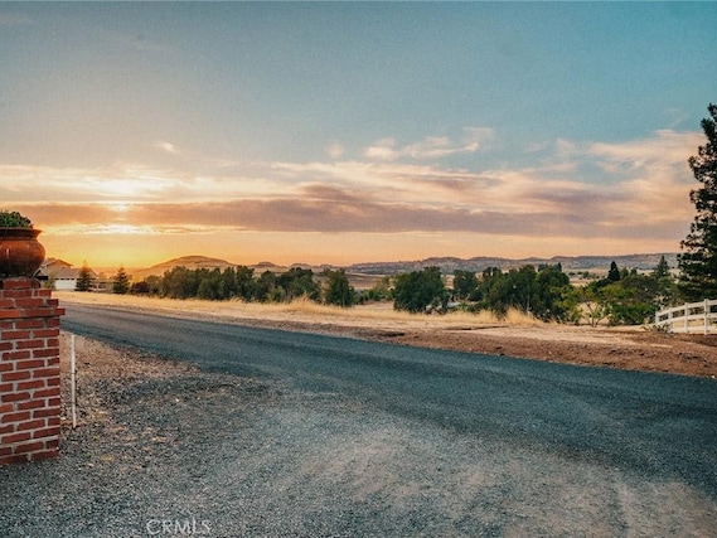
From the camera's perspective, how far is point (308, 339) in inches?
552

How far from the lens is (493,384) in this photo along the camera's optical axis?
8.54 m

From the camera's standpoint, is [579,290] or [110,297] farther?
[579,290]

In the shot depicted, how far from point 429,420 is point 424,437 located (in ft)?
2.37

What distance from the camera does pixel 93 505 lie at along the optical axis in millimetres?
3903

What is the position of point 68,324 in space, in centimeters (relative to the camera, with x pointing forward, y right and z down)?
(1732, -970, 186)

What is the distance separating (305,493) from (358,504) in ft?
1.49

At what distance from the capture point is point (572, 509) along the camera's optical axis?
4.04 m

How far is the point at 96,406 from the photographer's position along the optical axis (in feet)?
21.5

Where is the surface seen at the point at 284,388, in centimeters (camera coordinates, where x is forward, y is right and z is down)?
(790, -112, 181)

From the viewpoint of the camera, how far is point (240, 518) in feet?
12.4

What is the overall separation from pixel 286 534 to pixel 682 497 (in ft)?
10.5

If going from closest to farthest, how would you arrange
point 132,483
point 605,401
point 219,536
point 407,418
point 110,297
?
1. point 219,536
2. point 132,483
3. point 407,418
4. point 605,401
5. point 110,297

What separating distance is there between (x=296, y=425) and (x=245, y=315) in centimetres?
1688

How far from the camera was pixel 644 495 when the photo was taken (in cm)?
432

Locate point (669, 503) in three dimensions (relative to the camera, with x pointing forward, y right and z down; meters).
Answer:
(4.20, 2.43, 1.84)

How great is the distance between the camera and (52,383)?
4758 millimetres

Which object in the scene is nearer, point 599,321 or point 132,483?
point 132,483

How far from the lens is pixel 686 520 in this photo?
154 inches

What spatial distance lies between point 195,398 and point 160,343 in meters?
6.12

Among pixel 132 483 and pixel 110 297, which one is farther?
pixel 110 297

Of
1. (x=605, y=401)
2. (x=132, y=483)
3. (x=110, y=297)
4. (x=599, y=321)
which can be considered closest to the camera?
(x=132, y=483)

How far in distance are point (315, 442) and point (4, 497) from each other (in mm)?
2693
